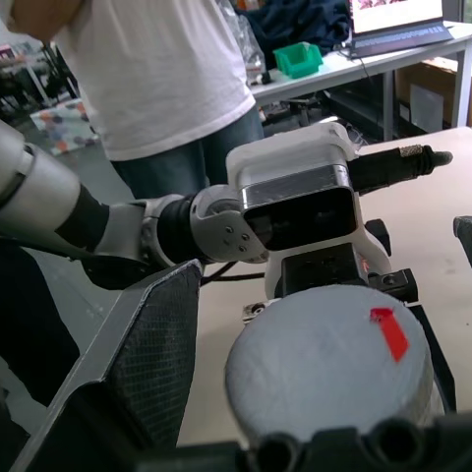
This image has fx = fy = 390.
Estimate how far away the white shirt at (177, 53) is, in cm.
86.8
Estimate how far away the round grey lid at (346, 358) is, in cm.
8.3
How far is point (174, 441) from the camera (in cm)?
7.3
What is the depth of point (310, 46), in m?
1.168
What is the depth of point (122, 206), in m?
0.313
